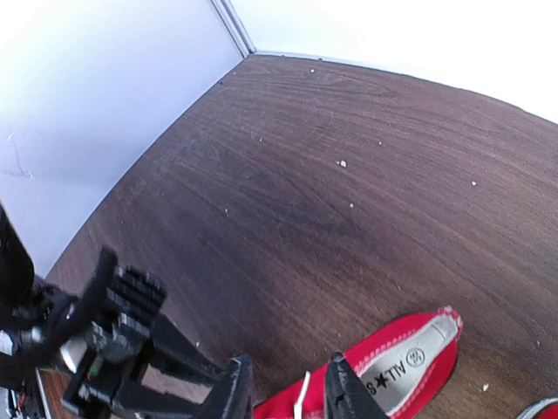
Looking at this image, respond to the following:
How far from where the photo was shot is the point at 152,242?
360 mm

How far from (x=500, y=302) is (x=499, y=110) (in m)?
0.222

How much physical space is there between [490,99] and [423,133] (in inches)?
4.26

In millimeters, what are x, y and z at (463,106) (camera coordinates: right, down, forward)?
(212, -118, 290)

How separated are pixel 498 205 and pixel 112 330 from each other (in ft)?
0.955

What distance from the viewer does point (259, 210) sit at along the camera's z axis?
32.0 centimetres

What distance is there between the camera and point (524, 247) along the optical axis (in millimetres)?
190

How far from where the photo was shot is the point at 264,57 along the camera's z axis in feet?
1.750

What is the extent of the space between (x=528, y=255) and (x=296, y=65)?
438 millimetres

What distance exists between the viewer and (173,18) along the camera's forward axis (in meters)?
0.473

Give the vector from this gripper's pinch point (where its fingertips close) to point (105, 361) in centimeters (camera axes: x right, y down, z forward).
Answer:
(-10.6, 3.6, 4.4)

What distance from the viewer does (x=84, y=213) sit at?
0.505 m

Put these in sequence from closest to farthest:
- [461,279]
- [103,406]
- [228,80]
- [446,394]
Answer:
[103,406], [446,394], [461,279], [228,80]

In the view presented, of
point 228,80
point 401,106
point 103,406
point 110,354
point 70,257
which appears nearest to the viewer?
point 110,354

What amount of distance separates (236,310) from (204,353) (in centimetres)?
5.3

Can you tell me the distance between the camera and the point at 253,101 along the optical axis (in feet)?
1.475

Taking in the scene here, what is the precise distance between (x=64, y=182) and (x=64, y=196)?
0.095 ft

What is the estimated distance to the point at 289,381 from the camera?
0.691ft

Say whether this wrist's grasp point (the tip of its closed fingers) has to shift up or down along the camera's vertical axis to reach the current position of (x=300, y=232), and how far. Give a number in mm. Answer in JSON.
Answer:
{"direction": "up", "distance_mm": 30}

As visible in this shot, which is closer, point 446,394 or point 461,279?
point 446,394

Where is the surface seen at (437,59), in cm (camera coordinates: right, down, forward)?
(20.5, -19.7, 32.4)

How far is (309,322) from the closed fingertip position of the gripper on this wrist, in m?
0.148

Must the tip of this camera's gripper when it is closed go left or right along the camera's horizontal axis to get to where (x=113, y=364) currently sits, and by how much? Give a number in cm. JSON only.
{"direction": "left", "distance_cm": 10.1}

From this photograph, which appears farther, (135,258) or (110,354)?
(135,258)

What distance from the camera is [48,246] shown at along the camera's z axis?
18.47 inches

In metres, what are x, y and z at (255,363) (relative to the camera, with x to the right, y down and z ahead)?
(-0.024, 0.133, 0.229)

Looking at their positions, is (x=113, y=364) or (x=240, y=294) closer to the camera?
(x=113, y=364)
